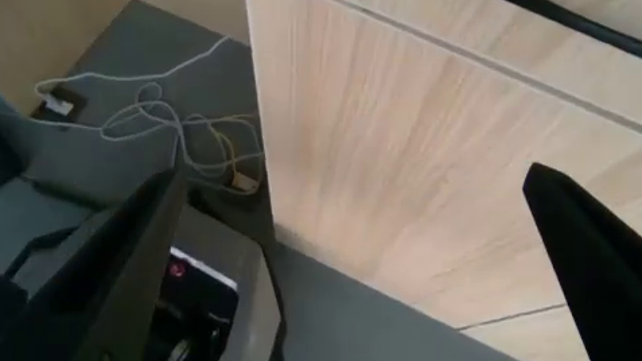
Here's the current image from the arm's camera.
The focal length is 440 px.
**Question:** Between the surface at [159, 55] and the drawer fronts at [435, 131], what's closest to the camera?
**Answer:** The drawer fronts at [435, 131]

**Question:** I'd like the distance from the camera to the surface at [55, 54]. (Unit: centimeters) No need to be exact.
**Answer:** Approx. 118 centimeters

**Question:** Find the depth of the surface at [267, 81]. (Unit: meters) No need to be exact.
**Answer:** Approx. 0.46 meters

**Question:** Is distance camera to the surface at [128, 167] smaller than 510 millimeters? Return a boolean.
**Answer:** False

